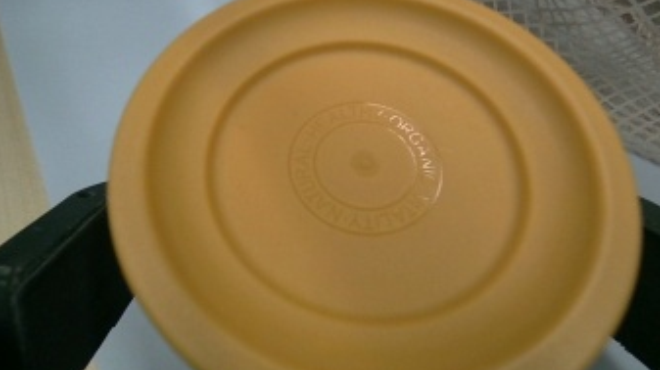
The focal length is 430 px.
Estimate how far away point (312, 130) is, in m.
0.073
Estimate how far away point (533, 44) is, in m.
0.075
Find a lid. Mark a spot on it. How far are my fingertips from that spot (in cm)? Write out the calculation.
Where the fingertips would meet: pixel (342, 187), depth ≈ 11.2 cm
Lid: pixel (375, 202), depth ≈ 6.7 cm
Ahead = object depth − fingertip depth = 6.7 − 11.2 = -4.5 cm
Right of the fingertips ≈ 0.2 cm
Down from the fingertips ≈ 0.0 cm
Total distance = √(ahead² + right² + down²) = √((-4.5)² + 0.2² + 0.0²) = 4.5 cm
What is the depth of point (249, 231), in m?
0.064
